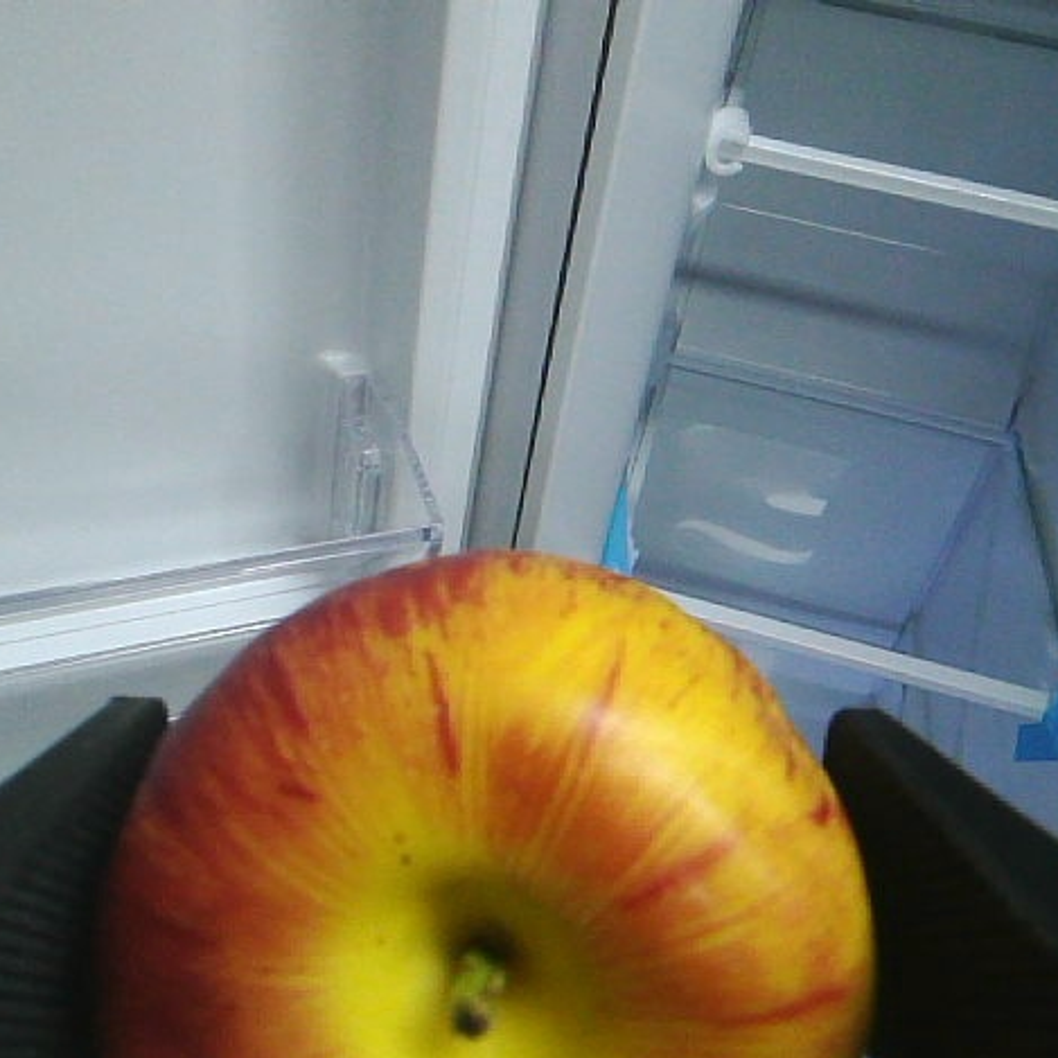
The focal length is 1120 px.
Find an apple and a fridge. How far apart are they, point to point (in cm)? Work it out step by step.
Apple: pixel (488, 824), depth ≈ 8.9 cm
Fridge: pixel (111, 292), depth ≈ 31.3 cm
Difference in the image plane ≈ 13.7 cm
Depth difference = 31.3 − 8.9 = 22.4 cm
Total distance = √(difference in the image plane² + depth difference²) = √(13.7² + 22.4²) = 26.3 cm
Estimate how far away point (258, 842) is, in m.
0.088
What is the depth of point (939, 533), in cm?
119.8
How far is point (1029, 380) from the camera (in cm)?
110.1
